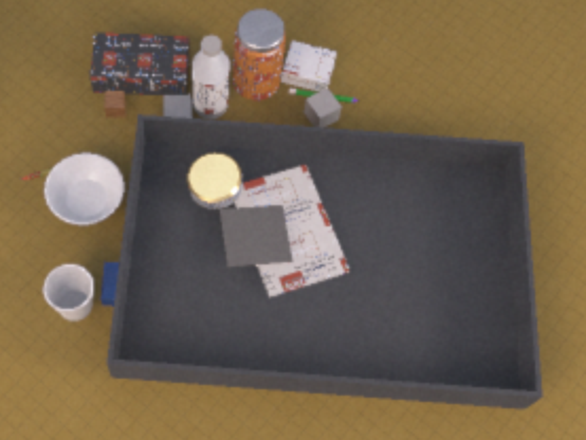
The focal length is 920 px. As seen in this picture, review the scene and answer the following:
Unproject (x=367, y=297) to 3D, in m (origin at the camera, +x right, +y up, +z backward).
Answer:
(0.111, -0.117, -1.406)

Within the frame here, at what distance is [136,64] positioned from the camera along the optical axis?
4.879ft

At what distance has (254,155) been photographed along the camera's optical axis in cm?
148.9

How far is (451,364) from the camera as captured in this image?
54.13 inches

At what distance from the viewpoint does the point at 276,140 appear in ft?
4.808

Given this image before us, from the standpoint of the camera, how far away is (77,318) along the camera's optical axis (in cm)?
133.6

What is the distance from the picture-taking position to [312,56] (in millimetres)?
1546

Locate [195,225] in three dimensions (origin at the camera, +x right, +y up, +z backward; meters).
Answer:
(-0.152, -0.008, -1.429)

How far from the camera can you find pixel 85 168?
1437 mm

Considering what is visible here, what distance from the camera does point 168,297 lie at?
1.377m

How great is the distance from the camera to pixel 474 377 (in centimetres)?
137.0

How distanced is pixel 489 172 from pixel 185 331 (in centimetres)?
55.6

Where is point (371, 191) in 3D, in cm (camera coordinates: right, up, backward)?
(12.4, 4.6, -148.1)
